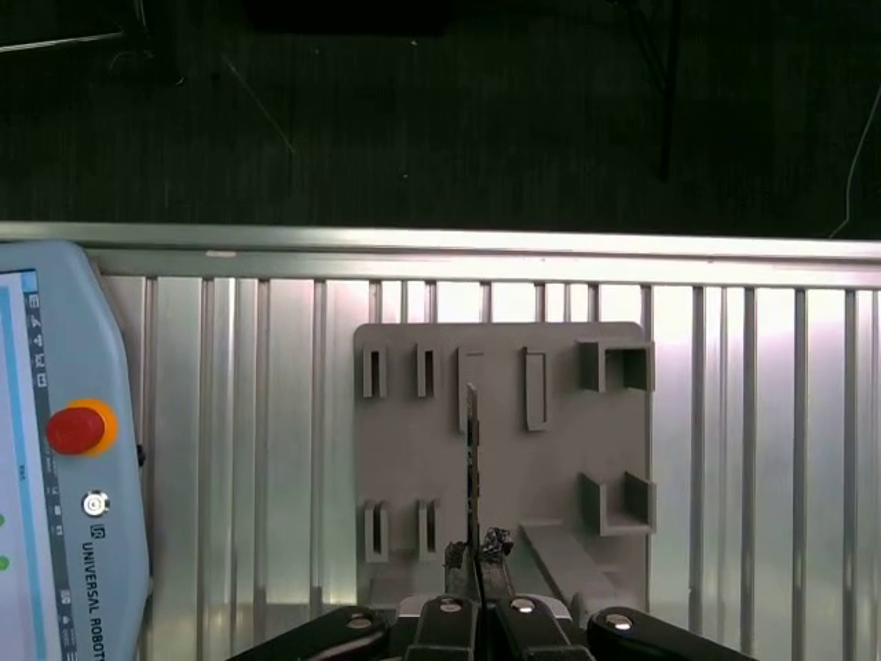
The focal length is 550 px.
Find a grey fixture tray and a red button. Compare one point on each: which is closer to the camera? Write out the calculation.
Grey fixture tray: pixel (565, 389), depth ≈ 39.0 cm
Red button: pixel (75, 430), depth ≈ 32.7 cm
Comparison: 32.7 < 39.0
Closer to the camera: red button
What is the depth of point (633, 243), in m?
0.399
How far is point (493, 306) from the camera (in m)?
0.393
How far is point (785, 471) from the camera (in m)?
0.403
